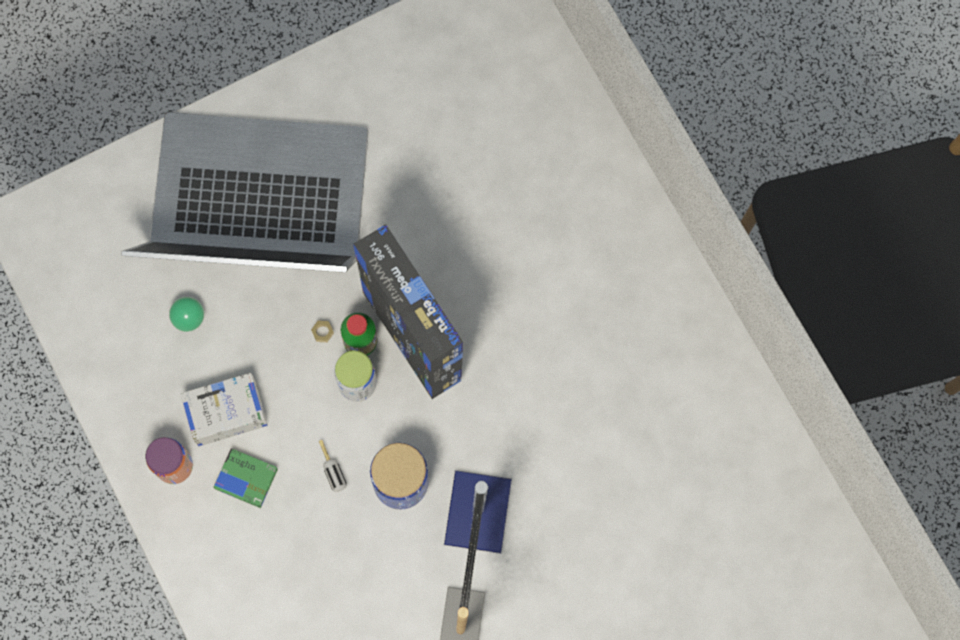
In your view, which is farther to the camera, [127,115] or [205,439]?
[127,115]

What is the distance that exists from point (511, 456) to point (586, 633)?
11.89 inches

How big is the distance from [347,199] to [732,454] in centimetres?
75.2

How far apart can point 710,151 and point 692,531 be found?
3.907ft

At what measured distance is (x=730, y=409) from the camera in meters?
2.749

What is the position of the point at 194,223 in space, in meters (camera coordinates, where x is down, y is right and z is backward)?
(-0.158, -0.468, -2.792)

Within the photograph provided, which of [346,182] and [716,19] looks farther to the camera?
[716,19]

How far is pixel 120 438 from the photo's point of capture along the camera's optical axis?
2719mm

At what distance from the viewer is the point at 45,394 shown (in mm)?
3504

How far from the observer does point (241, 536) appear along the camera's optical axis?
268.6 centimetres

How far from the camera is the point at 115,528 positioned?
3.443 metres

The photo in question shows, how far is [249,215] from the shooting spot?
2797mm

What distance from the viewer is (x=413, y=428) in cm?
273.2

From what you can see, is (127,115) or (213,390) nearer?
(213,390)

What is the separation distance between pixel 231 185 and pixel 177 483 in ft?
1.635

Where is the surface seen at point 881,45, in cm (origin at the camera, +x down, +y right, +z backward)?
(-60.0, 87.7, -371.8)

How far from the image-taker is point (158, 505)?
2.695 meters
